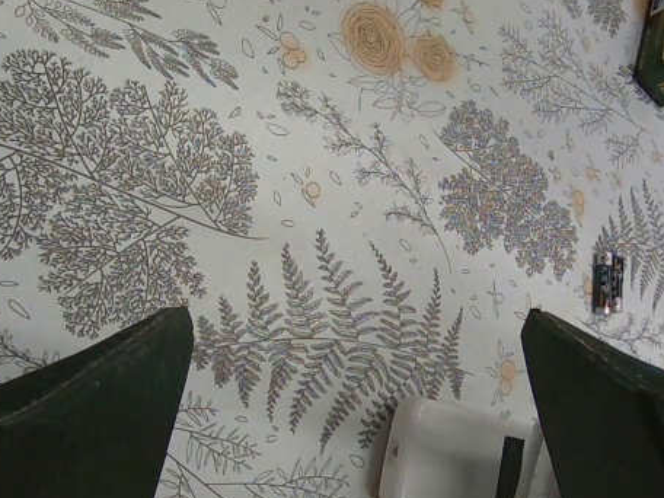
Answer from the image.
**whats closer to the camera the surface at 538,380 or the surface at 77,48**
The surface at 538,380 is nearer the lens.

**Between the surface at 120,382 and the surface at 159,223, which is at greater depth?**
The surface at 159,223 is farther.

**what's the real distance the surface at 538,296 to the surface at 120,382
Use millimetres.**
The distance is about 287 millimeters.

**depth from camera for the surface at 538,296
Use millimetres.**
It's roughly 343 millimeters from the lens.

**Quick one: depth of the surface at 109,446 (millimetres)?**
About 105 millimeters.

**What's the z-distance of the surface at 516,275 from the camera (millimetres)?**
The surface at 516,275 sits about 335 millimeters away.

**What's the length of the vector from the surface at 109,446 to the surface at 159,223 (millimetres)?**
Somewhere around 139 millimeters.

